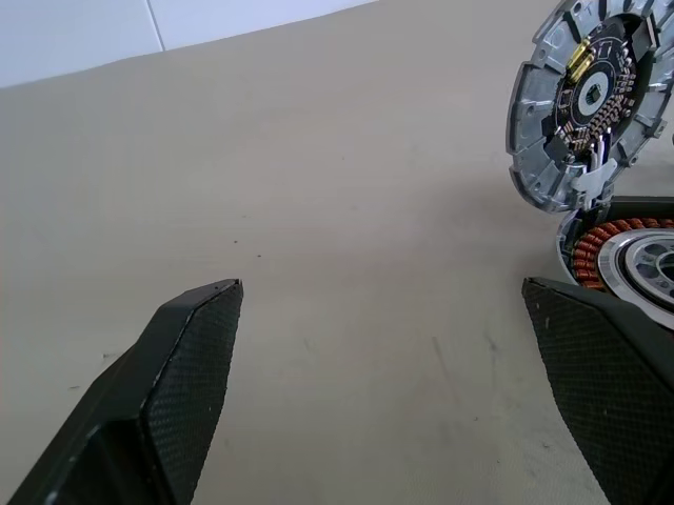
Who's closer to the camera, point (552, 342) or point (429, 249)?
point (552, 342)
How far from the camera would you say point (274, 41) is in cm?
43.3
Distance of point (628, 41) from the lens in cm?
12.8
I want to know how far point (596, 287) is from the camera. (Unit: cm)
14.2
